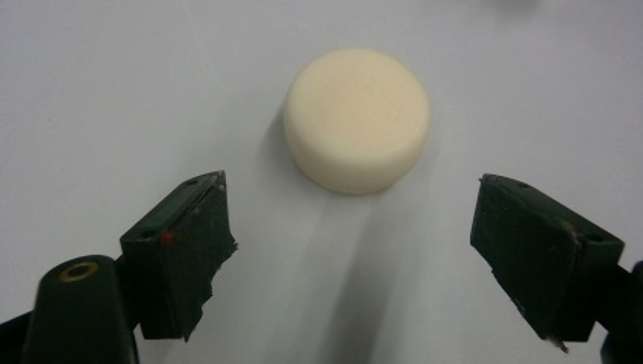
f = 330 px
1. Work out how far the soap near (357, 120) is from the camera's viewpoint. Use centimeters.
approximately 14 cm
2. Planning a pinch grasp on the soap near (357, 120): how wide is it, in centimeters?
approximately 6 cm
